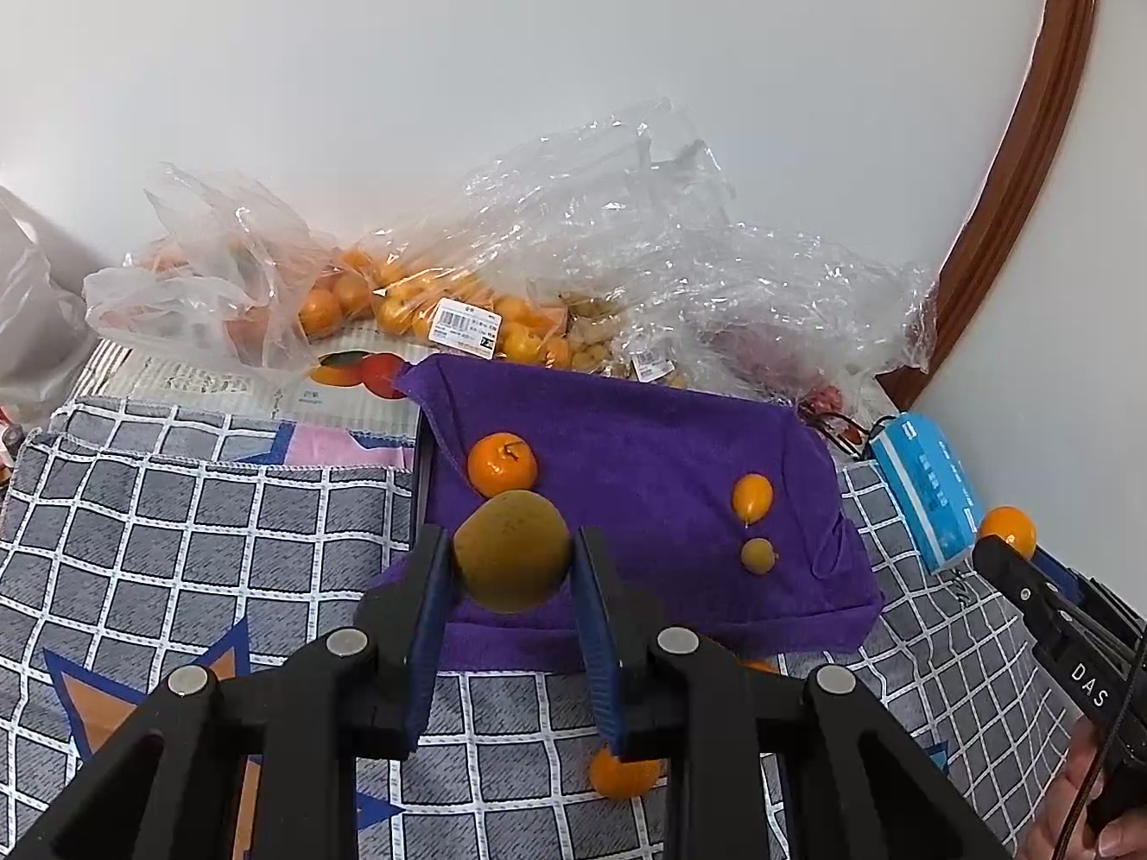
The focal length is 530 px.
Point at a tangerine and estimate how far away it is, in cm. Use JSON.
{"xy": [502, 463], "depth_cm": 31.6}
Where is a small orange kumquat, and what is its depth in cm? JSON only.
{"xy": [751, 497], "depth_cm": 35.4}
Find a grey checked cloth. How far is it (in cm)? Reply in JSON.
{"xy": [172, 540], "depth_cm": 26.2}
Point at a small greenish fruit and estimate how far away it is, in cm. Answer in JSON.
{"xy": [758, 554], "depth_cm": 32.6}
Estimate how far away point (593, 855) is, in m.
0.190
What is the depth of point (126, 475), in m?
0.274
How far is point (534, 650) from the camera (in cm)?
24.7
